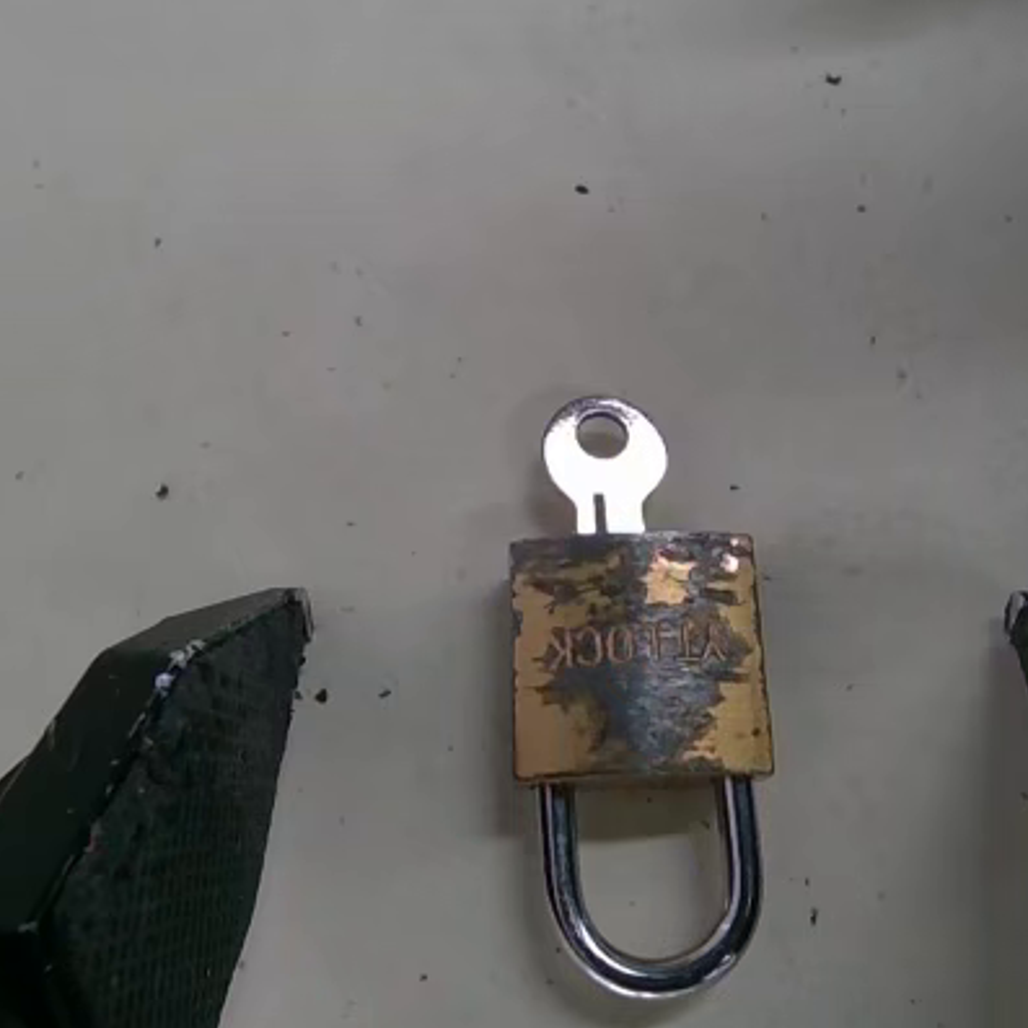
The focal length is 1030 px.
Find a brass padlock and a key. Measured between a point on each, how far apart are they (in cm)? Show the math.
Brass padlock: at (638, 661), depth ≈ 9.3 cm
Key: at (602, 462), depth ≈ 10.7 cm
Difference across the image ≈ 1.9 cm
Depth difference = 10.7 − 9.3 = 1.4 cm
Straight-line distance = √(difference across the image² + depth difference²) = √(1.9² + 1.4²) = 2.4 cm
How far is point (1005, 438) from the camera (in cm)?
11.2
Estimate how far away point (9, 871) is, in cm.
6.0
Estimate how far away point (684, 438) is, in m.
0.113
